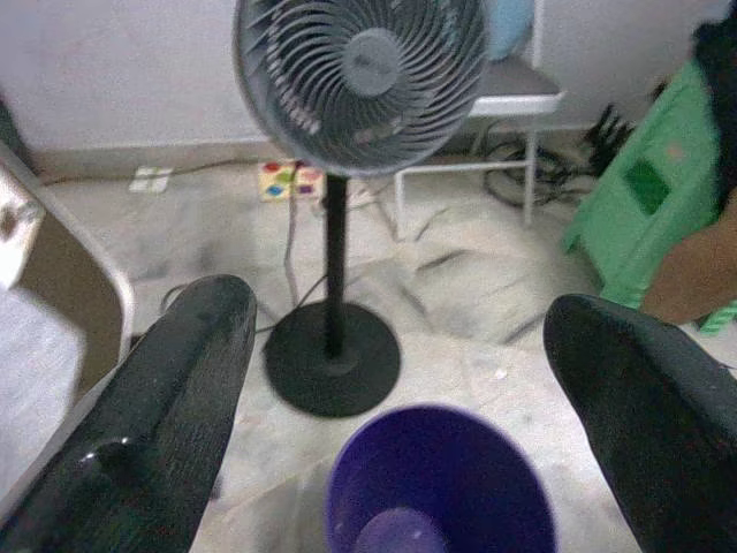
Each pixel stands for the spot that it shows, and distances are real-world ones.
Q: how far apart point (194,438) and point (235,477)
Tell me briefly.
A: roughly 872 mm
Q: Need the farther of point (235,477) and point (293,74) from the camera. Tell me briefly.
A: The farther one is point (235,477).
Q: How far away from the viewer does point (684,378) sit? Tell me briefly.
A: 66 mm or so.
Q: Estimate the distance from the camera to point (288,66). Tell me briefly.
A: About 466 mm from the camera.
